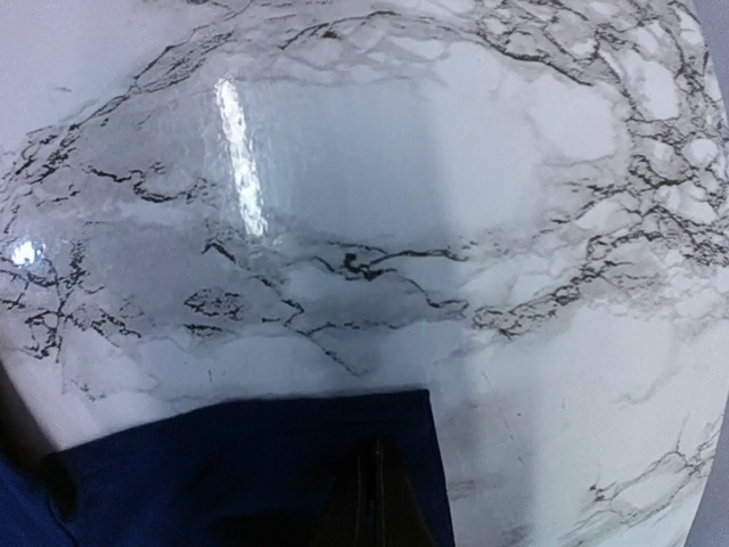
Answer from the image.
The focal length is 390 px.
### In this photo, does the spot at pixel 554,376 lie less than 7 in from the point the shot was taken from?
yes

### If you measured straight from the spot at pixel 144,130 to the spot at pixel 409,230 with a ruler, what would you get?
~3 in

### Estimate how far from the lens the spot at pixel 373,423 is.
~4 in

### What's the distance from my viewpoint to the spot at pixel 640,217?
~4 in

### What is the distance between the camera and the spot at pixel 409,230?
~4 in

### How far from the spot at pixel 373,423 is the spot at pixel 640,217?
~4 in

